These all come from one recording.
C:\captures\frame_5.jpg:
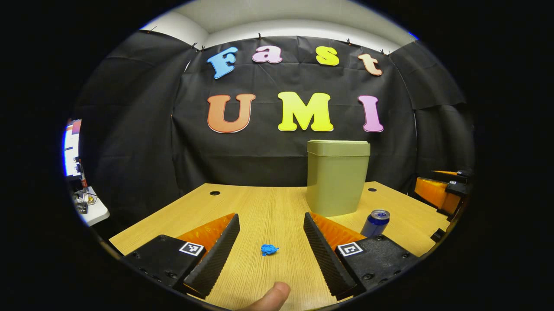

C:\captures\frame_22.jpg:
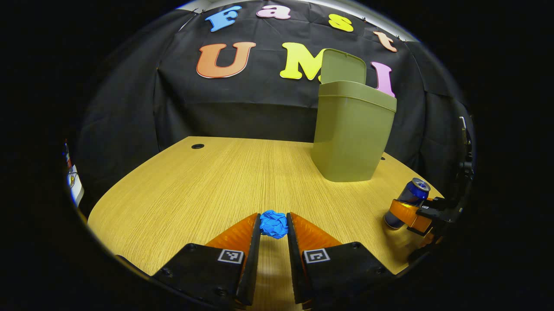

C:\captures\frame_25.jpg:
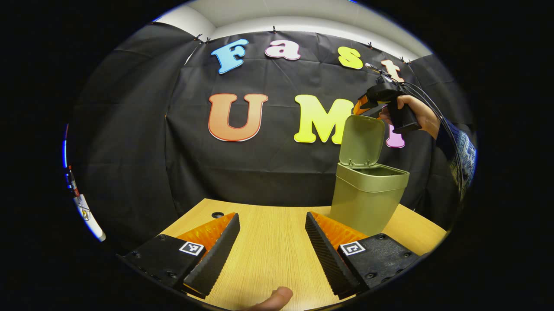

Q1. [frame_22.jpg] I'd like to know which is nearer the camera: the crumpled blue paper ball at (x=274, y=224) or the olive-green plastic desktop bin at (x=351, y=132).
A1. The crumpled blue paper ball

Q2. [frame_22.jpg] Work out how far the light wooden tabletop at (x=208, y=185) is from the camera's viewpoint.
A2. Approximately 26.8 cm

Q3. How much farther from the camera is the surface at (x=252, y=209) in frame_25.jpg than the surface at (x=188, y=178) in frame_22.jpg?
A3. 27.1 cm

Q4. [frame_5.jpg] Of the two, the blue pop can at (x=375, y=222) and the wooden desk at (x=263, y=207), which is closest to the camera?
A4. The blue pop can

